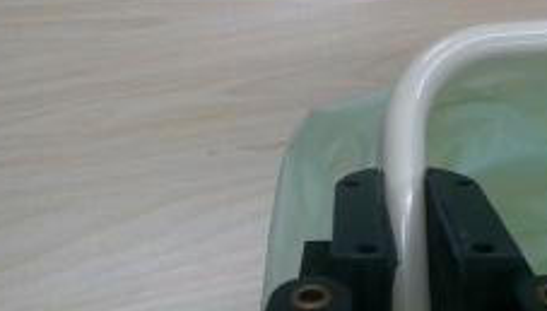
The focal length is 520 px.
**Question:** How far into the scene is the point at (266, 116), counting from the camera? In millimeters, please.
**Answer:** 294 millimeters

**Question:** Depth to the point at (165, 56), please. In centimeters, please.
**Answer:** 31.9 centimeters

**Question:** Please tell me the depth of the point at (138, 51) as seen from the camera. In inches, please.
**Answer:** 12.7 inches

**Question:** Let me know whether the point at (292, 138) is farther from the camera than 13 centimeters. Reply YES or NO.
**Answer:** YES

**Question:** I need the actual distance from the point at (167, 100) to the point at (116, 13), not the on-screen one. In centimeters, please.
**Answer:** 7.1 centimeters

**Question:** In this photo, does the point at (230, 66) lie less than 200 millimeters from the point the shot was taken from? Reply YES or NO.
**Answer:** NO

